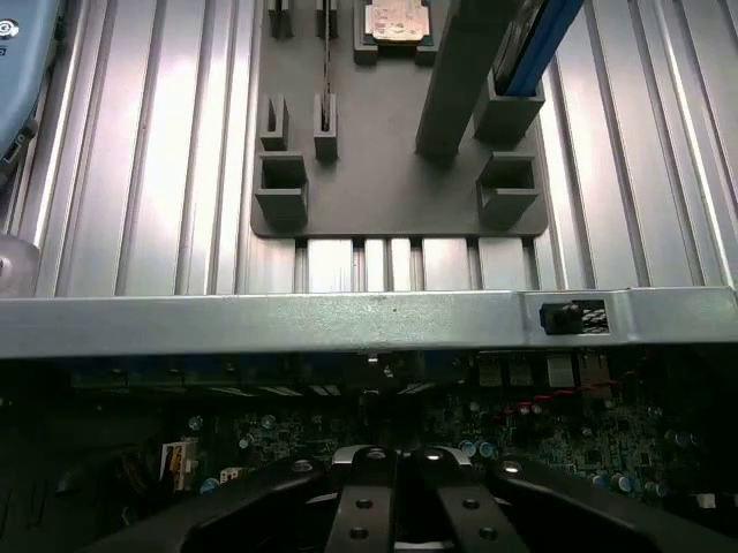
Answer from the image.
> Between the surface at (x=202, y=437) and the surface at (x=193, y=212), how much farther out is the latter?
2.5 inches
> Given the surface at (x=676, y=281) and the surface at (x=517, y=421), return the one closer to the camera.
the surface at (x=517, y=421)
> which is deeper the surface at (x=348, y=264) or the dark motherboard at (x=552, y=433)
the surface at (x=348, y=264)
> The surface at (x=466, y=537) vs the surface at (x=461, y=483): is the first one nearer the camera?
yes
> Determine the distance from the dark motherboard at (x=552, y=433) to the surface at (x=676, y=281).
5.9 inches
